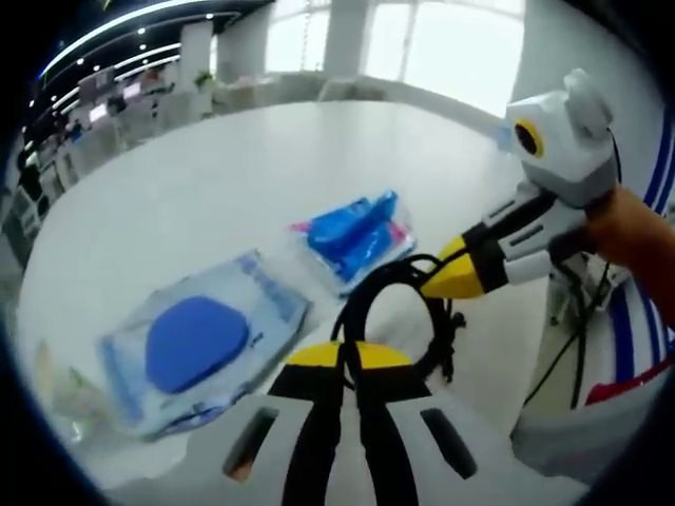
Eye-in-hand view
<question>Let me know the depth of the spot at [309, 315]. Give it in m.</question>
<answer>Depth: 0.193m.</answer>
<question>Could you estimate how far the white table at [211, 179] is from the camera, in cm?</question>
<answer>Depth: 34.3cm.</answer>
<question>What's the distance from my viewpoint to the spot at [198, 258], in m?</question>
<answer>Somewhere near 0.218m.</answer>
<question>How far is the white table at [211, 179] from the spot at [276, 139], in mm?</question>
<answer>It comes to 238mm.</answer>
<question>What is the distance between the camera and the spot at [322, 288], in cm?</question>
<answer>I'd estimate 21.5cm.</answer>
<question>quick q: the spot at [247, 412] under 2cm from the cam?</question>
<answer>Nope</answer>
